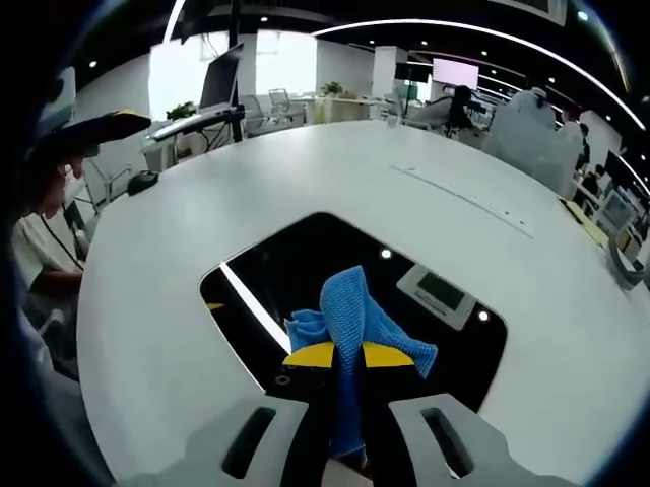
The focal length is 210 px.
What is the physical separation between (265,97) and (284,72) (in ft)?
2.84

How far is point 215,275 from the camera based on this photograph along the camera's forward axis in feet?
0.55

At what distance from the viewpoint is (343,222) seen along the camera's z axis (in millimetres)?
229

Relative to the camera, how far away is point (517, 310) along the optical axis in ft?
0.49

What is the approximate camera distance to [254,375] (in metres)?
0.11

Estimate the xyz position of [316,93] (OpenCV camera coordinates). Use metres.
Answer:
(-0.523, -3.814, 4.245)

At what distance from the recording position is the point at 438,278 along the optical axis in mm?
175

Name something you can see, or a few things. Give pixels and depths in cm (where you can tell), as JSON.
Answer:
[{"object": "counter", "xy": [457, 172], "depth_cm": 40.7}, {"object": "seated person", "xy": [46, 238]}]

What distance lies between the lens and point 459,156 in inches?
20.87

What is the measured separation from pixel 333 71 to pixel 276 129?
3.29 meters

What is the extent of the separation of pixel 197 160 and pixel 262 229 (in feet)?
1.39

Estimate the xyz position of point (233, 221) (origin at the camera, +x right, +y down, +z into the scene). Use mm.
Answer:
(-127, -33, 237)

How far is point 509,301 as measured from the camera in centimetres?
15.8

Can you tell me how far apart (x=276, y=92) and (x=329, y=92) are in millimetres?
996

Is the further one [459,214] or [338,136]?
[338,136]

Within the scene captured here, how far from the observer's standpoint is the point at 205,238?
0.696ft

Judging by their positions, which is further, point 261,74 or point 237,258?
point 261,74

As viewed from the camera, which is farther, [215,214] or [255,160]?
[255,160]
